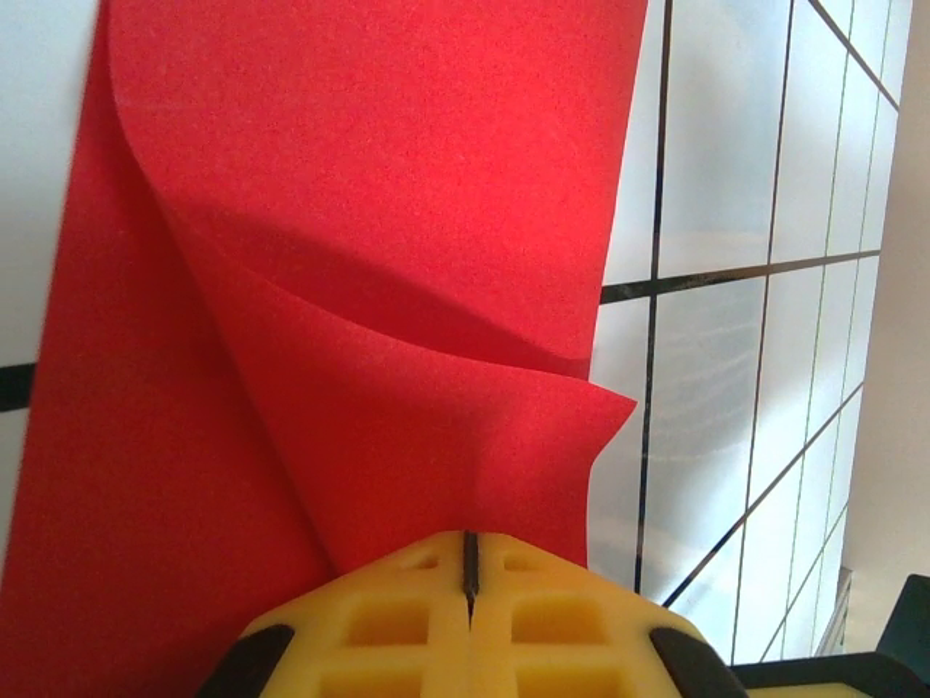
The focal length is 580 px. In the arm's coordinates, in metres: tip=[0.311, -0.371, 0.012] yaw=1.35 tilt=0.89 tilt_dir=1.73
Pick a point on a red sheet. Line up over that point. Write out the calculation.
Red sheet: pixel (364, 217)
Where the gripper would land: (447, 551)
Error right in the picture ≈ -0.016 m
Error up in the picture ≈ 0.055 m
Picture right, in the arm's axes = (cos(yaw), sin(yaw)) = (cos(1.35), sin(1.35)) = (0.219, 0.976)
Picture up, in the arm's axes = (-sin(yaw), cos(yaw)) = (-0.976, 0.219)
Move = error right · picture right + error up · picture up = -0.016 · (0.219, 0.976) + 0.055 · (-0.976, 0.219) = (-0.057, -0.004) m
Goal = tip + move = (0.311, -0.371) + (-0.057, -0.004) = (0.254, -0.375) m
Distance to move = √((-0.057)² + (-0.004)²) = 0.057 m
Lined up already (within 0.02 m)? 0.057 ≥ 0.02, so no
